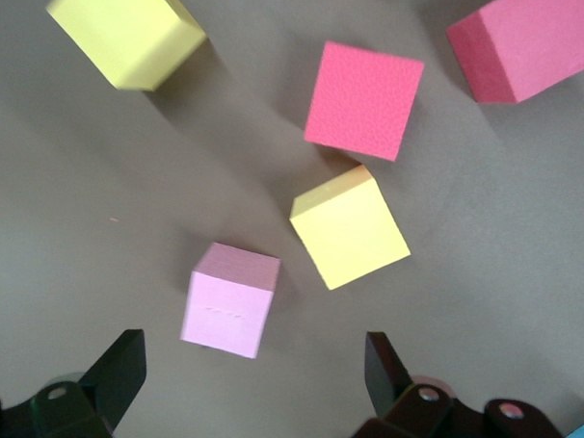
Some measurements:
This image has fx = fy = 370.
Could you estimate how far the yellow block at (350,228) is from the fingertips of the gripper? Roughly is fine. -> 12 cm
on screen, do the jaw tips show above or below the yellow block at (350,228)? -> below
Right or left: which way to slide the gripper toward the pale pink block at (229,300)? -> left
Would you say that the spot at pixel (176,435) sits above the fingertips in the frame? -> no
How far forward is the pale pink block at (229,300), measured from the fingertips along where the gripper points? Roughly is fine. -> 11 cm
